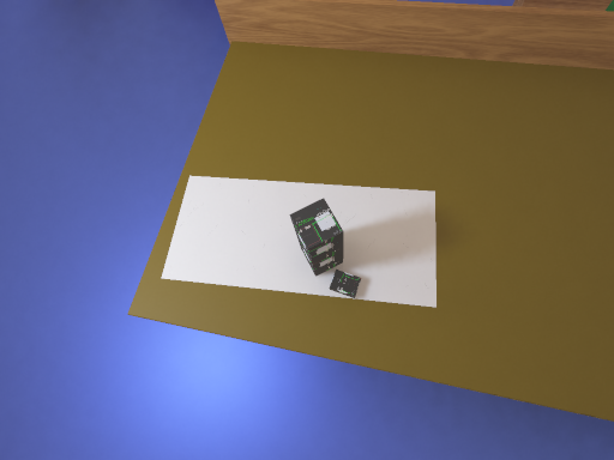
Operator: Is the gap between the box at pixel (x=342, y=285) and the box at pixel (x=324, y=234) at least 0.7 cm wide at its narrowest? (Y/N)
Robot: Y
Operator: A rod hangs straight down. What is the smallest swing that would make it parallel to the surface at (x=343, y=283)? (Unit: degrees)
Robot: 90°
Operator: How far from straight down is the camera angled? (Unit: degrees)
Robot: 22°
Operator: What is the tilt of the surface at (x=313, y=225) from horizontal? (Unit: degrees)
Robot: 0°
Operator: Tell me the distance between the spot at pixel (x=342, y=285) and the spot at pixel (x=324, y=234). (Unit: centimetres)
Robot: 18.6 cm
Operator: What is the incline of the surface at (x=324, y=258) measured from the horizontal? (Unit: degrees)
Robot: 90°
